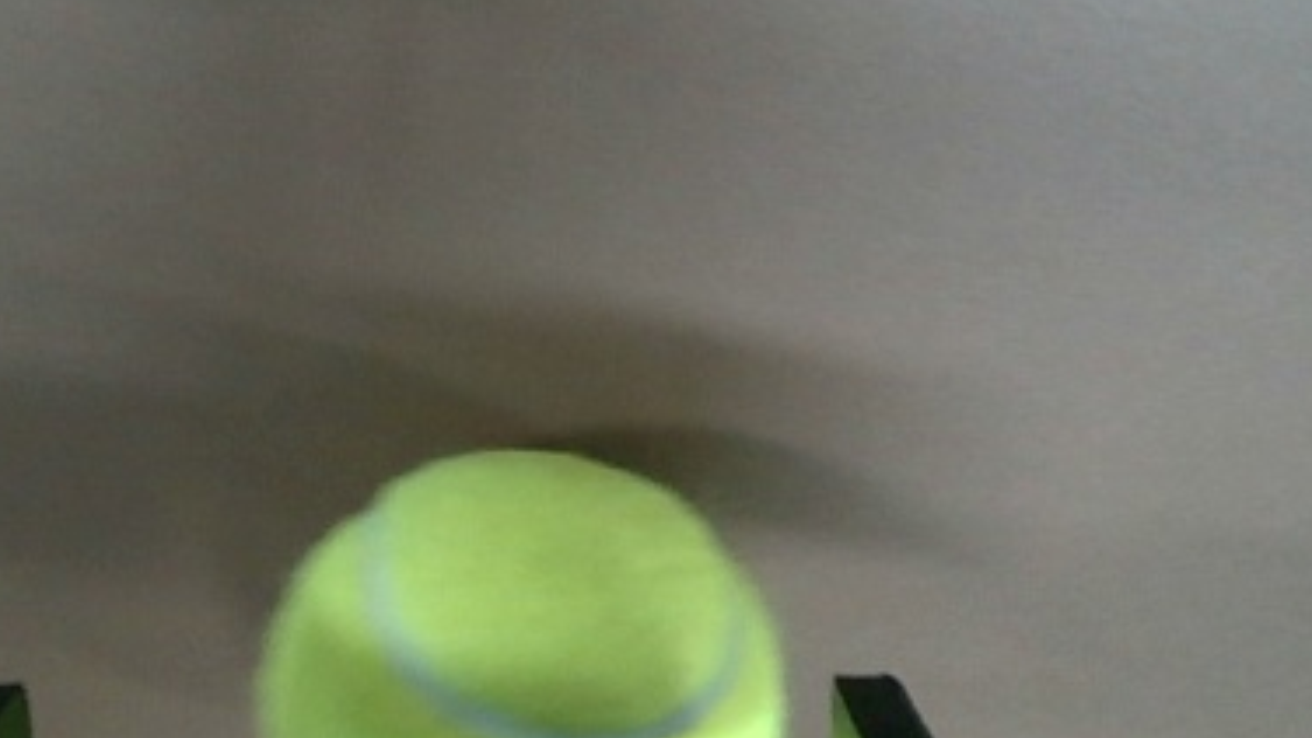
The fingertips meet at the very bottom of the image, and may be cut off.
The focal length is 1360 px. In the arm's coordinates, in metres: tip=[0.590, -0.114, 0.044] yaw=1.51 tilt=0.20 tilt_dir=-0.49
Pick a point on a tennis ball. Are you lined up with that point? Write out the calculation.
Tennis ball: at (523, 711)
Going straight down, the gripper lands at: (433, 708)
Gap right in the picture ~ 0.011 m
Gap up in the picture ~ 0.005 m
Picture right, in the arm's axes = (cos(yaw), sin(yaw)) = (cos(1.51), sin(1.51)) = (0.061, 0.998)
Picture up, in the arm's axes = (-sin(yaw), cos(yaw)) = (-0.998, 0.061)
Move = gap right * picture right + gap up * picture up = 0.011 * (0.061, 0.998) + 0.005 * (-0.998, 0.061) = (-0.004, 0.011) m
New position = tip + move = (0.590, -0.114) + (-0.004, 0.011) = (0.586, -0.103) m
Length of the move = sqrt((-0.004)**2 + 0.011**2) = 0.012 m
Lined up (within 0.02 m)? 0.012 < 0.02, so yes
